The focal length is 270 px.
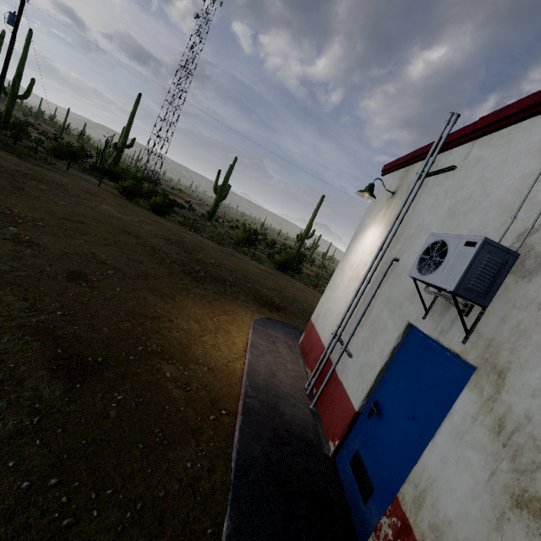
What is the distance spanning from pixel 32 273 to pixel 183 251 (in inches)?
266

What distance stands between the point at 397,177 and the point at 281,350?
4648mm

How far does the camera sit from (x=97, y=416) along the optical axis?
9.44 feet

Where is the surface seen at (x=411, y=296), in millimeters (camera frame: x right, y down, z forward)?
(1876, 344, 3605)

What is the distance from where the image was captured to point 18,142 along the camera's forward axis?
21.8m

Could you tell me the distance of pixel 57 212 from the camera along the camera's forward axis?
28.9ft

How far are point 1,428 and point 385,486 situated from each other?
3.64m

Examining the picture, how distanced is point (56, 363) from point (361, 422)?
3873 millimetres

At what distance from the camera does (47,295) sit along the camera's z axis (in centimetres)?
443

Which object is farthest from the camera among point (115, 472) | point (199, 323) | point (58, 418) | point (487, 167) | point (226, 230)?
point (226, 230)

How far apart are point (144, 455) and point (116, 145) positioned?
33280 millimetres

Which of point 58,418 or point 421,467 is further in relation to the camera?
point 58,418

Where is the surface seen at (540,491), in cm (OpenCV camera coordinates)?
(163, 133, 163)

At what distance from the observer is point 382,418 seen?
324 cm

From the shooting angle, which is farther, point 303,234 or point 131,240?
point 303,234

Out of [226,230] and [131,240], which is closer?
[131,240]

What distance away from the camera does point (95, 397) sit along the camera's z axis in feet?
10.0

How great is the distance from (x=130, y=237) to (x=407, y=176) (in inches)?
354

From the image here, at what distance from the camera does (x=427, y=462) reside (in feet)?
7.84

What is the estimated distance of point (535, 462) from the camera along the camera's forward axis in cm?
171

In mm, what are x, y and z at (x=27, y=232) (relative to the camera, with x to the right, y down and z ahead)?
(-5724, -906, 6371)

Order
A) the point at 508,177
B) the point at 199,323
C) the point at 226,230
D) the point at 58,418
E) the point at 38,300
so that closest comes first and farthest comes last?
1. the point at 58,418
2. the point at 508,177
3. the point at 38,300
4. the point at 199,323
5. the point at 226,230

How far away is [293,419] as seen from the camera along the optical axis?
4199 mm
